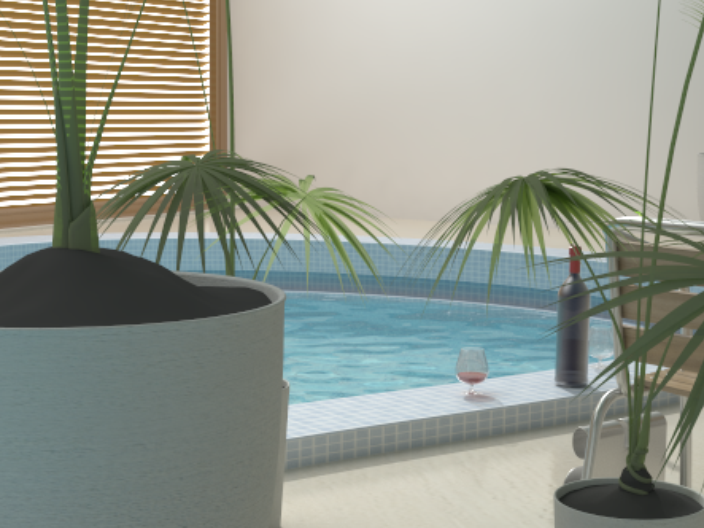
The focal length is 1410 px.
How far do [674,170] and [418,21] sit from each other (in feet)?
7.96

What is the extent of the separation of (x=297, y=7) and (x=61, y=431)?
33.3ft

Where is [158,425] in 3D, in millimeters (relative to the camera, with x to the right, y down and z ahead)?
(-263, 220, 1939)

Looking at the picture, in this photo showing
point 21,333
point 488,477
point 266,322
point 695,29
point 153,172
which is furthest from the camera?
point 695,29

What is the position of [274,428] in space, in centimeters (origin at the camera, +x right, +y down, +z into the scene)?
(-12, 25, 215)

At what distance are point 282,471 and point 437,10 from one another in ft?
27.5

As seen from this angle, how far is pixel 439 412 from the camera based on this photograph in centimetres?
396

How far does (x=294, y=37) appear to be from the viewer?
11818 millimetres

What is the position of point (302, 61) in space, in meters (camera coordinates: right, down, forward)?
(-0.40, -1.69, 11.80)

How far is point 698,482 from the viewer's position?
3.53 metres

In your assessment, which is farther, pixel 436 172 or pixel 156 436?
pixel 436 172

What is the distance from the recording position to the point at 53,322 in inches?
77.8

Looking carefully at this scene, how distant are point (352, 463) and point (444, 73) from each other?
25.3 feet

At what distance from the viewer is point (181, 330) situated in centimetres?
194

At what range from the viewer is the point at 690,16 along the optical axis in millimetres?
10017

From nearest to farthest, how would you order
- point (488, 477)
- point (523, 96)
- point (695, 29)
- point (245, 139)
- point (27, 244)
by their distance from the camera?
1. point (488, 477)
2. point (27, 244)
3. point (695, 29)
4. point (523, 96)
5. point (245, 139)

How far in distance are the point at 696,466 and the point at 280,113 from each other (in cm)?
860

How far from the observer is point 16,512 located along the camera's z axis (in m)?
1.91

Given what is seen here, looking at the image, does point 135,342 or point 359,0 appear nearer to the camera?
point 135,342

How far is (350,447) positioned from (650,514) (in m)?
1.67

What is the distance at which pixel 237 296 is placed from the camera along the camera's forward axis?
7.56 ft

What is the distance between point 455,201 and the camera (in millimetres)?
11162

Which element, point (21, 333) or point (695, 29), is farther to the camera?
point (695, 29)
